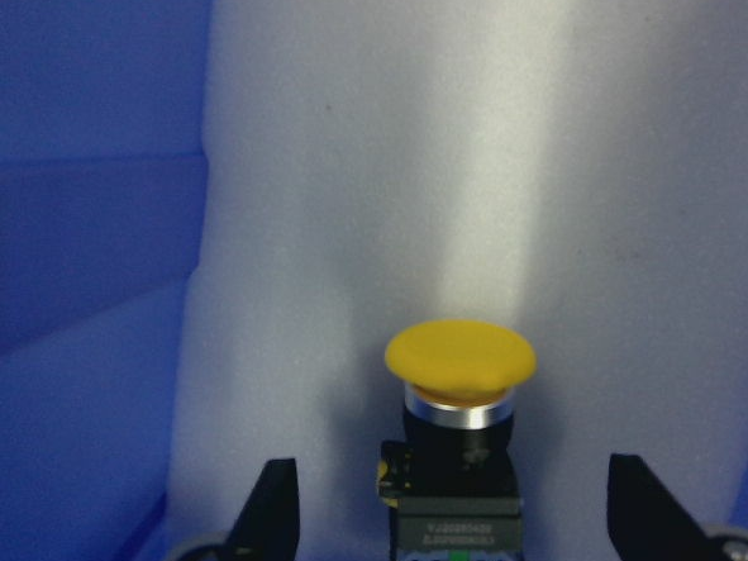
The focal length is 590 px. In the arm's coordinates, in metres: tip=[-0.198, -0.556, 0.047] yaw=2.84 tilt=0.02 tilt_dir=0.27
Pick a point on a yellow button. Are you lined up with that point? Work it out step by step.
Yellow button: at (465, 361)
Spot straight below the gripper: (450, 477)
Gap right in the image ≈ 0.004 m
Gap up in the image ≈ 0.035 m
Image right, in the arm's axes = (cos(yaw), sin(yaw)) = (cos(2.84), sin(2.84)) = (-0.955, 0.297)
Image up, in the arm's axes = (-sin(yaw), cos(yaw)) = (-0.297, -0.955)
Move = gap right × image right + gap up × image up = 0.004 × (-0.955, 0.297) + 0.035 × (-0.297, -0.955) = (-0.014, -0.032) m
Goal = tip + move = (-0.198, -0.556) + (-0.014, -0.032) = (-0.212, -0.588) m
Distance to move = √((-0.014)² + (-0.032)²) = 0.035 m
Lined up (within 0.02 m)? 0.035 ≥ 0.02, so no
